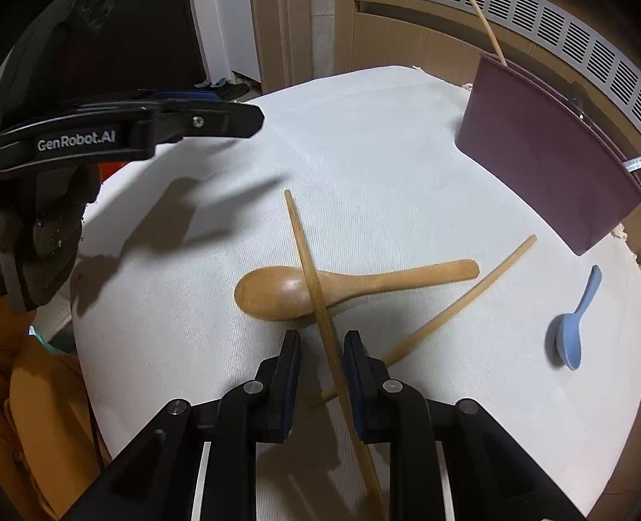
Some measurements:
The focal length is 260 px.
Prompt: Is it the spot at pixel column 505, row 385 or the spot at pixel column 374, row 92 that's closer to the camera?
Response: the spot at pixel column 505, row 385

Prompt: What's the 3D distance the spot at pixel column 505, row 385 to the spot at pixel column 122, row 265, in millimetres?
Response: approximately 266 mm

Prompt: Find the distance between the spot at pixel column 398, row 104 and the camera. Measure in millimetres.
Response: approximately 245 mm

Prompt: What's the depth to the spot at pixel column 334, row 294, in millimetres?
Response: approximately 131 mm

